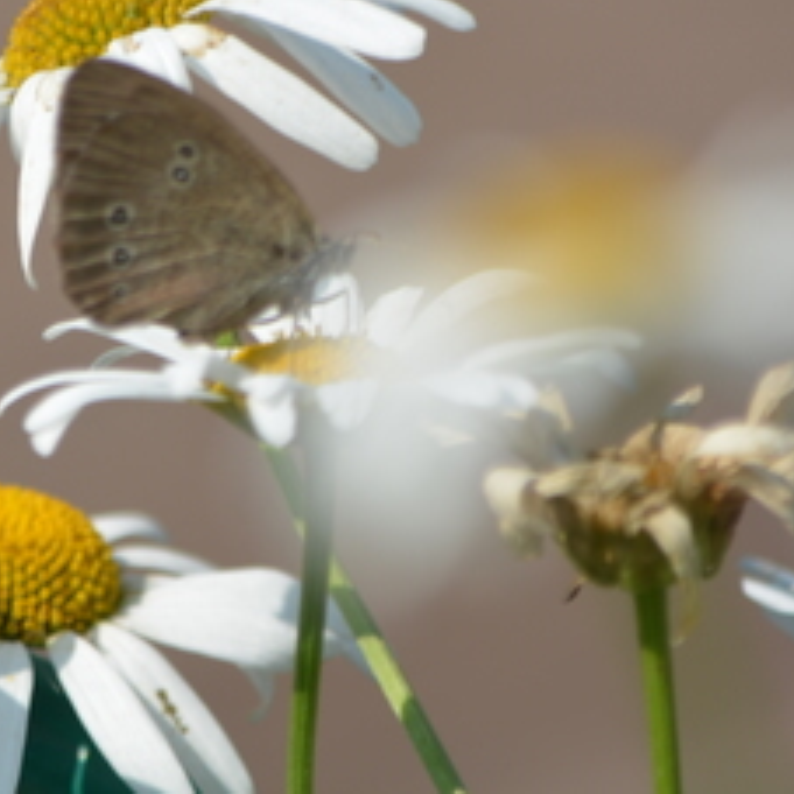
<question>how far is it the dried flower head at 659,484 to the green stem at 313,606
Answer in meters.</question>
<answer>0.024 m</answer>
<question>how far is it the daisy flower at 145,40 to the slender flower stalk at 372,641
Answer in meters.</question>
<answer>0.054 m</answer>
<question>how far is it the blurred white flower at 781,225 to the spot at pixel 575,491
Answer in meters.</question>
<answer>0.022 m</answer>
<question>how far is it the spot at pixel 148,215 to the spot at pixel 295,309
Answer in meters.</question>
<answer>0.013 m</answer>
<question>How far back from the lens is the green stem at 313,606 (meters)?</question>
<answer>0.193 m</answer>
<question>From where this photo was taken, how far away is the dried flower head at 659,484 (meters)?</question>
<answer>0.198 m</answer>
